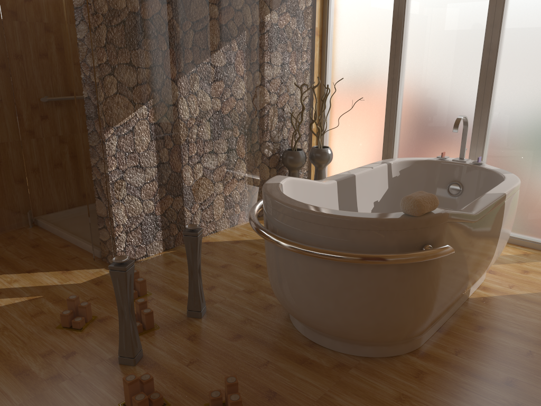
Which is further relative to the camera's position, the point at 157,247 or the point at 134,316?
the point at 157,247

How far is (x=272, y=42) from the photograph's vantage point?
3508 millimetres

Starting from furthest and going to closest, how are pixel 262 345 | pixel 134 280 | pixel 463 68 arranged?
pixel 463 68 → pixel 134 280 → pixel 262 345

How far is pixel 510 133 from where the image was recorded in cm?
321

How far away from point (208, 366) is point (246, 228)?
5.50 ft

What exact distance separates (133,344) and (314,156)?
230 cm

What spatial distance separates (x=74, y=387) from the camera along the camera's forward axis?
1.86 metres

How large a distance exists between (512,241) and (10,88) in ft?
12.2

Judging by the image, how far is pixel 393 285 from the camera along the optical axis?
181cm

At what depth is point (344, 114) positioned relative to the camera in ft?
13.2

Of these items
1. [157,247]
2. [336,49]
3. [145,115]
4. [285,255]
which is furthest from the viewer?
[336,49]

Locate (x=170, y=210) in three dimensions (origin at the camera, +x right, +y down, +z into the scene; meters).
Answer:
(-0.66, 0.05, 3.09)

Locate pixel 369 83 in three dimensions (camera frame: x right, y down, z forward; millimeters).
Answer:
(803, -975, 3817)

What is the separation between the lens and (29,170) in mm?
3575

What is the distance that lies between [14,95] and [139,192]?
1365mm

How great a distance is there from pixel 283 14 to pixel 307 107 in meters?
0.79

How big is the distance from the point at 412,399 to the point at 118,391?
114 centimetres

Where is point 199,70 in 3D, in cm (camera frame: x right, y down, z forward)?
(-46, -86, 304)

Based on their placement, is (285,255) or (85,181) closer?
(285,255)

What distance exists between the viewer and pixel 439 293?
1.95 meters

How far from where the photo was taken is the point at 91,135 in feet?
8.80

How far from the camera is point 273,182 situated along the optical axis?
221 centimetres
